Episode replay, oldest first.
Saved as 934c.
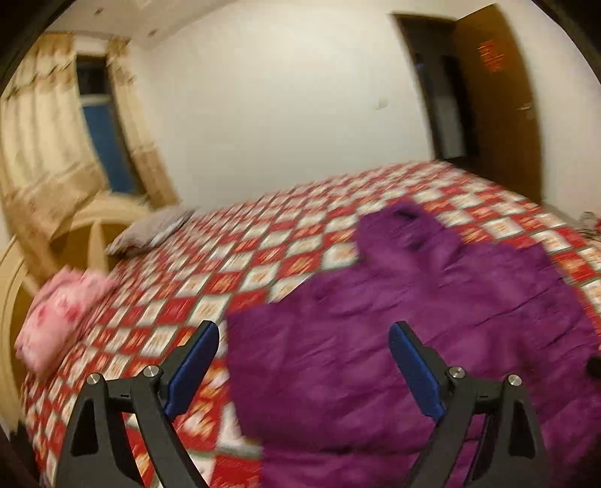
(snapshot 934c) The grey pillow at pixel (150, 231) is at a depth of 1.078m.
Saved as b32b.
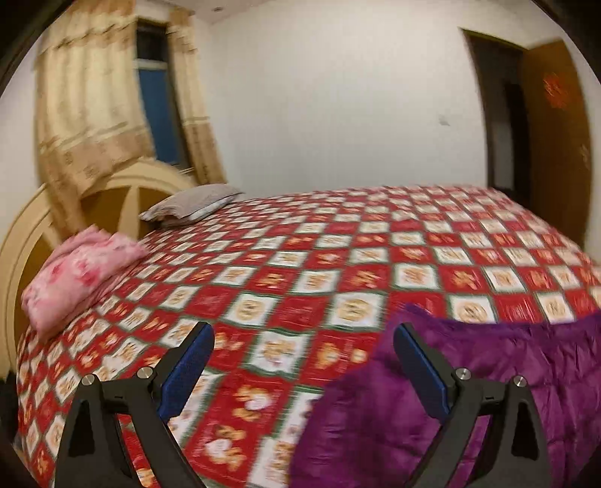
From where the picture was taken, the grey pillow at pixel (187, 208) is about 1.083m away.
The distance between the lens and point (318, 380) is 0.245m.
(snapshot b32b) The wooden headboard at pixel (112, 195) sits 0.894m from the camera.
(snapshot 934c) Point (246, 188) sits 2.055m from the camera.
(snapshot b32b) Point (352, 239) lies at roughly 0.577m from the camera.
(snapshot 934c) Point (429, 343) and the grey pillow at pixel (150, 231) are 1.331m apart.
